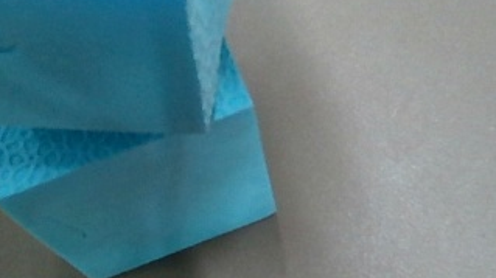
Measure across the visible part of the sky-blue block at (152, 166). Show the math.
True size: about 5.9 cm
Endpoints: (10, 214), (256, 132)
Size in pixels = sqrt((256 - 10)^2 + (214 - 132)^2) = 259 px
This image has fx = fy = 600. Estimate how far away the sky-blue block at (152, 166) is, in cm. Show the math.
Depth = focal length * true size / size in pixels = 600 * 5.9 / 259 = 13.7 cm
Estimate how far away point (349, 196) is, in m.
0.189
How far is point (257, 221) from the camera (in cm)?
18.8
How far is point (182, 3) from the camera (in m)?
0.096
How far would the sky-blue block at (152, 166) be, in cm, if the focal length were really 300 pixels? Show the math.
Depth = focal length * true size / size in pixels = 300 * 5.9 / 259 = 6.8 cm
